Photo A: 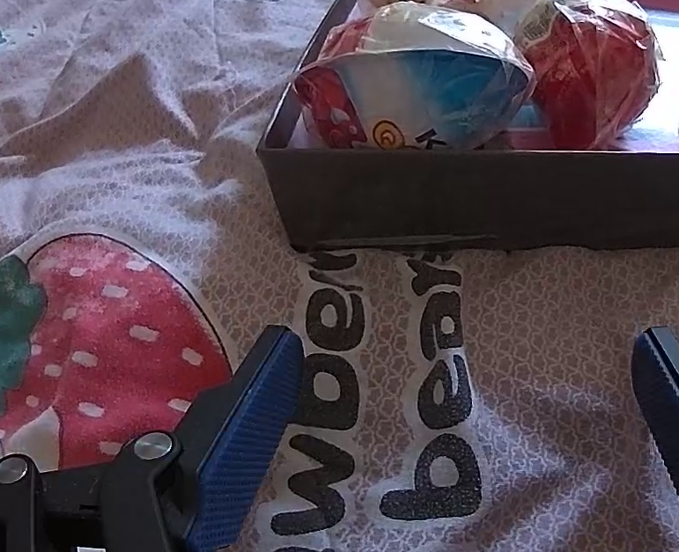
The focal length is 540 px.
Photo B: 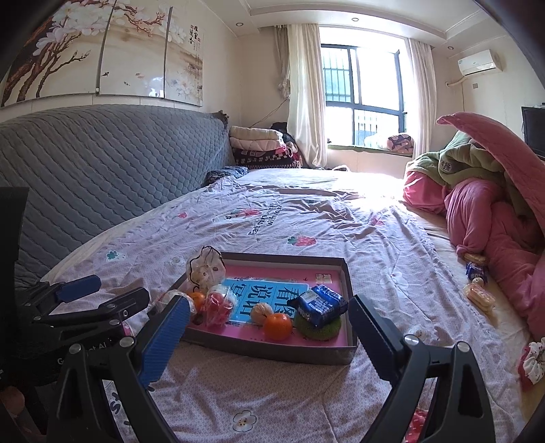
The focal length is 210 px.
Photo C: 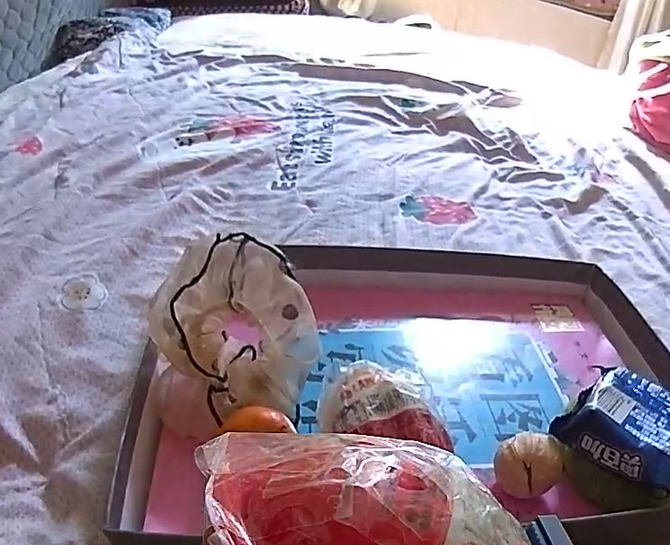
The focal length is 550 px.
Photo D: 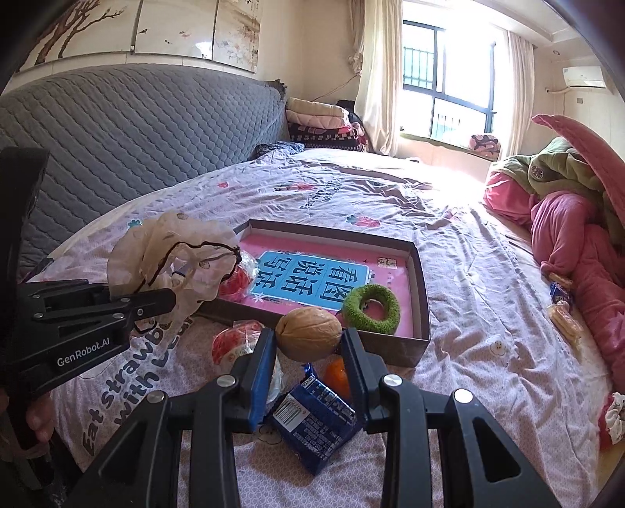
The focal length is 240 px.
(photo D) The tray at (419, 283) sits 28.7 cm from the camera.
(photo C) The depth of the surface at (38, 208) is 44.6 cm.
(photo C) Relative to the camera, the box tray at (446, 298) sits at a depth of 38.6 cm.
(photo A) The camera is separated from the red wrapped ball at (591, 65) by 14.2 cm.
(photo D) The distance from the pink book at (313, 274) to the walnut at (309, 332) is 22.6 cm.
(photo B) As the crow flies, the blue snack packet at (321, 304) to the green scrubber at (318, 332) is 3.9 cm.
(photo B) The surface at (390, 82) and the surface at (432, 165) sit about 313.7 cm from each other.
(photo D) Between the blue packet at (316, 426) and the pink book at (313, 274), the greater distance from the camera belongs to the pink book.
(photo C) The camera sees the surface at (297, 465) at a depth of 8.2 cm.
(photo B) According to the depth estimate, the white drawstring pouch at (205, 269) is 36.0 cm from the camera.
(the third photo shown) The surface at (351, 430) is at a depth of 21.3 cm.
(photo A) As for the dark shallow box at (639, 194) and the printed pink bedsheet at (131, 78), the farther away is the printed pink bedsheet.
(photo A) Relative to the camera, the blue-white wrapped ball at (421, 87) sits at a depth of 13.3 cm.
